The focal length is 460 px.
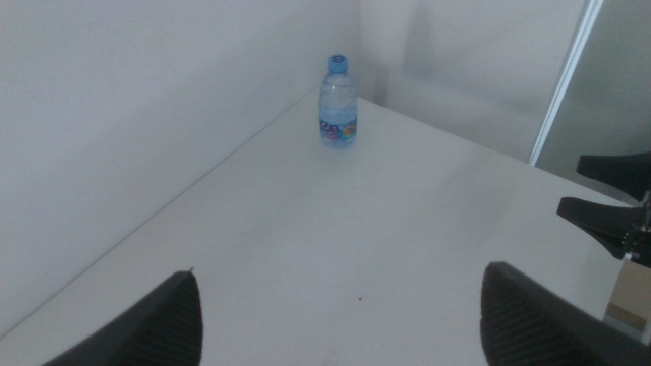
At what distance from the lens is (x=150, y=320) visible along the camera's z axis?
0.298ft

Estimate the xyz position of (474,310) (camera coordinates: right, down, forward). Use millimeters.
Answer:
(191, 163, 592)

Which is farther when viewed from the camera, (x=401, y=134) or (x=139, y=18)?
(x=401, y=134)

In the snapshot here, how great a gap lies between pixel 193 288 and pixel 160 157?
625mm

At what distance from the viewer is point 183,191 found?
77.2 cm

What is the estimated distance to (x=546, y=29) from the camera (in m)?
0.76

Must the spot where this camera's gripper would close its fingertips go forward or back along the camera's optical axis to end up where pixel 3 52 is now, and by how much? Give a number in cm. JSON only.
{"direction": "forward", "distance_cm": 34.7}

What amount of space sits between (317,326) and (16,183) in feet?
1.31

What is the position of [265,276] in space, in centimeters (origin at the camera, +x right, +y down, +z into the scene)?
(-8.4, 13.2, 65.5)

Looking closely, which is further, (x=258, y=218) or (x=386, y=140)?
(x=386, y=140)

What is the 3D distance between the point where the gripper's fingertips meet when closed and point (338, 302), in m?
0.51

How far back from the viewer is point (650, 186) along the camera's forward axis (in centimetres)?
45.9

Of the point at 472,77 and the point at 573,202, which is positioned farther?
the point at 472,77

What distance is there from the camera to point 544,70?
0.80 meters

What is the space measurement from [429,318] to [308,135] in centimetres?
40.1

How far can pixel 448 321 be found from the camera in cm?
58.5

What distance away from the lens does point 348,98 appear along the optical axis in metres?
0.73

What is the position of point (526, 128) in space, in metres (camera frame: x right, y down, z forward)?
(0.389, -0.106, 0.896)

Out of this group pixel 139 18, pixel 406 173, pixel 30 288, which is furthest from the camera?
pixel 406 173

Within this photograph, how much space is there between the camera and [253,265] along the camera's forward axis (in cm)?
66.9

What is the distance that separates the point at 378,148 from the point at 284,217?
209 mm

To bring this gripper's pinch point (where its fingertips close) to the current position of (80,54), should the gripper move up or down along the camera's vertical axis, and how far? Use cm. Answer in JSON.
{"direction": "up", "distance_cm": 17.9}

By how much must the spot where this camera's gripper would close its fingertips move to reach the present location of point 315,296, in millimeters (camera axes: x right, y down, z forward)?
(-17, 123, 506)

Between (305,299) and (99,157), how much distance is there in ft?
1.09

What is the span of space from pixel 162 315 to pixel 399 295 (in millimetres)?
550

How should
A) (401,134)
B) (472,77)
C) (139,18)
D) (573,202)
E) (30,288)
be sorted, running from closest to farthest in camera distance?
(573,202)
(139,18)
(30,288)
(401,134)
(472,77)

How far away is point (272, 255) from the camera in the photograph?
0.68 meters
